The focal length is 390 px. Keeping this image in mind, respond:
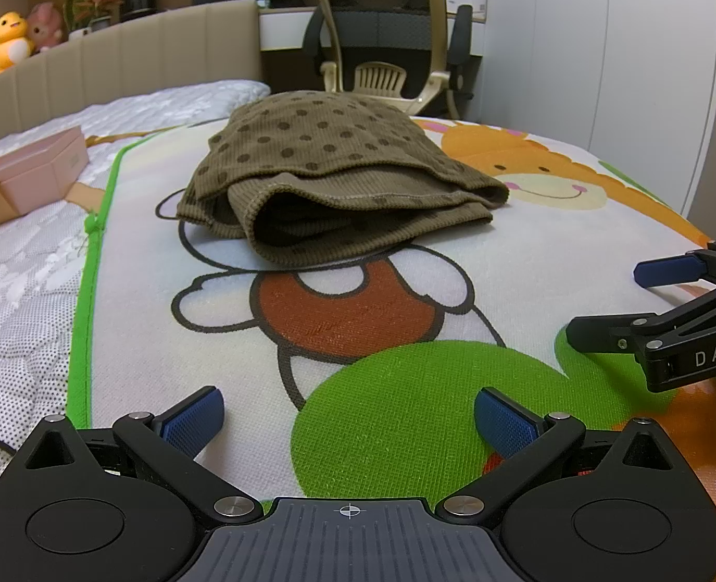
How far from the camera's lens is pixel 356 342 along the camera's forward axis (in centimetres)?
16.3

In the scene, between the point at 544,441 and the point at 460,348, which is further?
the point at 460,348

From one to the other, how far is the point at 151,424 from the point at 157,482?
0.082ft

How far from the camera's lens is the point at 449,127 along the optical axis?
18.09 inches

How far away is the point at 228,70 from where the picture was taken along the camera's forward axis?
1.265m

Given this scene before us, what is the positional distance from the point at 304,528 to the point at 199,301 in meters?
0.146

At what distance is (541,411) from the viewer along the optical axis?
0.132m

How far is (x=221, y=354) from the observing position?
0.500 feet

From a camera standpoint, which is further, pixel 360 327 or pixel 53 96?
pixel 53 96

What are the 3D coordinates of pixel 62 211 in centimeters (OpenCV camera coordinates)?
(-29.6, -8.2, 30.3)

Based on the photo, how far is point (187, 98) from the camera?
957 millimetres

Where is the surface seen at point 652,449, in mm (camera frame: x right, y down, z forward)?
(68, 36, 64)

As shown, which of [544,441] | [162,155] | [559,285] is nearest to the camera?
[544,441]

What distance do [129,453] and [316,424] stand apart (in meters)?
0.068

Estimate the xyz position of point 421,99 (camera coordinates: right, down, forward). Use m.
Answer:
(0.214, -0.643, 1.190)

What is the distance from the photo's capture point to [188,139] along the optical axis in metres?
0.508

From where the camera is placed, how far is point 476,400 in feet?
0.421

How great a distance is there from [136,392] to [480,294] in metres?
0.165

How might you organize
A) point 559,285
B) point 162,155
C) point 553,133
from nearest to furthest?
point 559,285, point 162,155, point 553,133

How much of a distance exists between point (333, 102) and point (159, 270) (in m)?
0.190

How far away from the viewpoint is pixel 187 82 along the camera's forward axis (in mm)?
1249

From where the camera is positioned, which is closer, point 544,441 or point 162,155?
point 544,441

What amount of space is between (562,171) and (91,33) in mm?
1746
